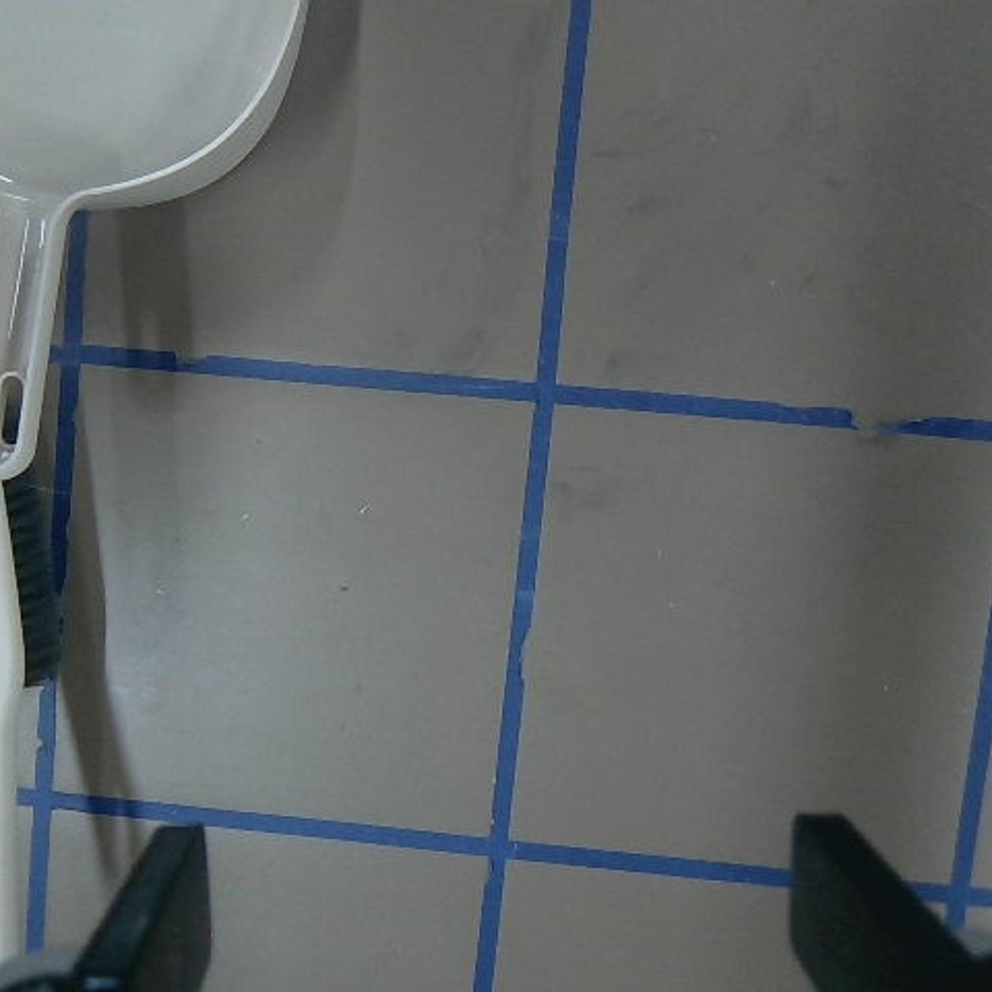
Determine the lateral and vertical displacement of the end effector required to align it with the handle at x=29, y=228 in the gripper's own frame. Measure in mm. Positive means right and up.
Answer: [-189, 149]
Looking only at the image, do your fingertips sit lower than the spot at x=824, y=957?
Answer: no
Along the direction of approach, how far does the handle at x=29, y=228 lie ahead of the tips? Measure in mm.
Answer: 278
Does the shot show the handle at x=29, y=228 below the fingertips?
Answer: no
